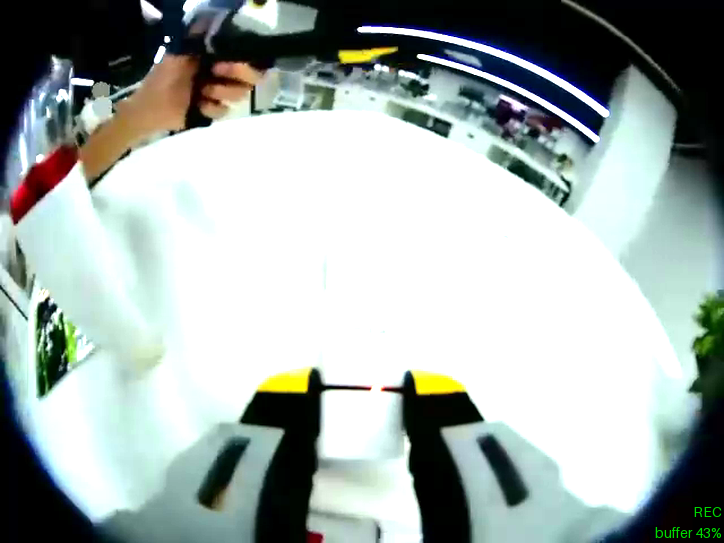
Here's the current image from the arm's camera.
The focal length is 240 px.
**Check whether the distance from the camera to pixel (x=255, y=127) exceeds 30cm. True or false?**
true

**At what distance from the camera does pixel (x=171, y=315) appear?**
Its depth is about 12.2cm.

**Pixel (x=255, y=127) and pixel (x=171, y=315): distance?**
approx 50.9cm

